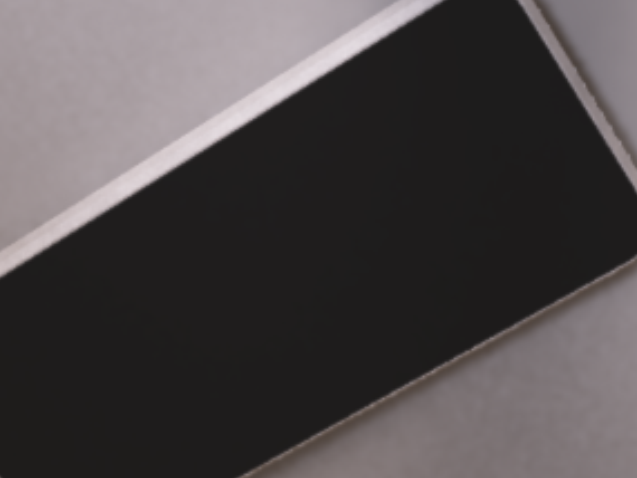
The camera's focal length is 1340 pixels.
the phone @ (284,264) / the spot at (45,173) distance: 4.8 cm
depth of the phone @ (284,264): 25.5 cm
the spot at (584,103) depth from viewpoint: 24.2 cm
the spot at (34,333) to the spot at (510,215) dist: 9.4 cm
